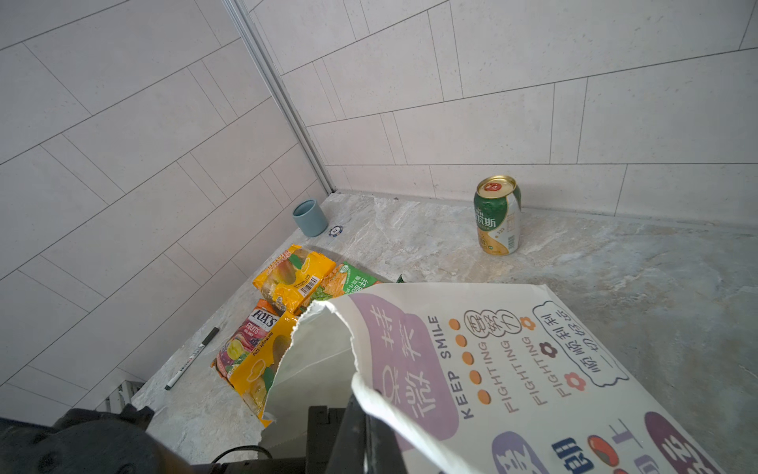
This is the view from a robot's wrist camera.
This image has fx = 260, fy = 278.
Before I go further, how long is the green-gold can? -> 0.120 m.
i need the depth for the green-gold can -> 0.391 m.
